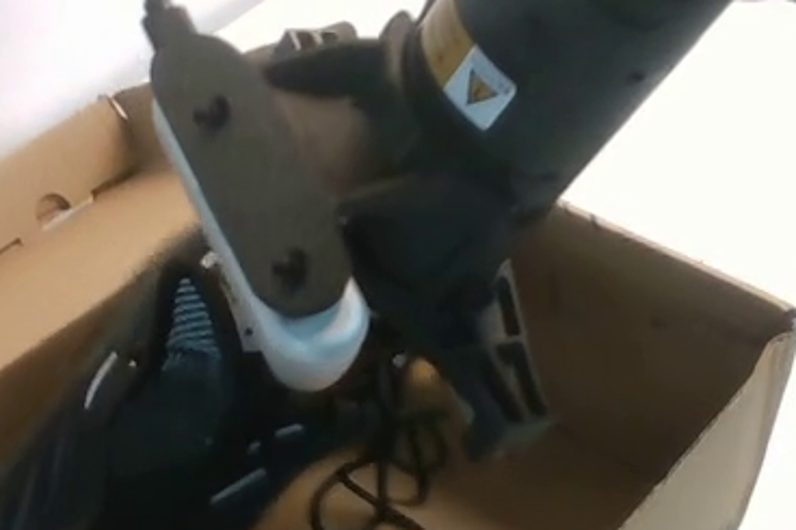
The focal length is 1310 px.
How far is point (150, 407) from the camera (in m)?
0.431
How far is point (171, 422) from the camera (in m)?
0.433
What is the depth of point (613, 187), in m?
0.730
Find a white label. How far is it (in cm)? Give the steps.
Position in the image: (479, 87)
Edges: (456, 67), (501, 111)
Span in the image = √((501 - 456)² + (111 - 67)²) = 63 px
Actual span ≈ 1.5 cm
Distance from the camera = focal length × actual span / span in the image = 1310 × 1.5 / 63 = 31.2 cm
